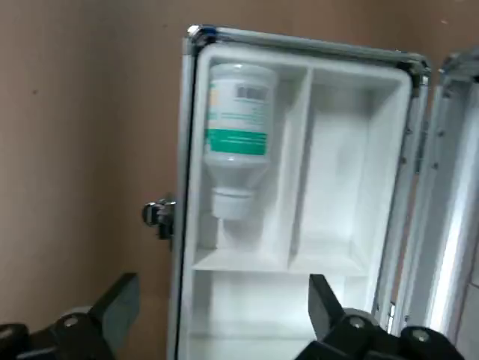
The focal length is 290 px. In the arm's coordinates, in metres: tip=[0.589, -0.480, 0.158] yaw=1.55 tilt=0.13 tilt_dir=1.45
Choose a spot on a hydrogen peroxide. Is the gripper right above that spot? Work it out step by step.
Hydrogen peroxide: at (236, 135)
Spot straight below the gripper: (220, 235)
Error right in the image ~ 0.010 m
Error up in the image ~ 0.076 m
Image right, in the arm's axes = (cos(yaw), sin(yaw)) = (cos(1.55), sin(1.55)) = (0.021, 1.000)
Image up, in the arm's axes = (-sin(yaw), cos(yaw)) = (-1.000, 0.021)
Move = error right * image right + error up * image up = 0.010 * (0.021, 1.000) + 0.076 * (-1.000, 0.021) = (-0.076, 0.012) m
Goal = tip + move = (0.589, -0.480) + (-0.076, 0.012) = (0.513, -0.468) m
Length of the move = sqrt((-0.076)**2 + 0.012**2) = 0.077 m
Lined up (within 0.02 m)? 0.077 >= 0.02, so no
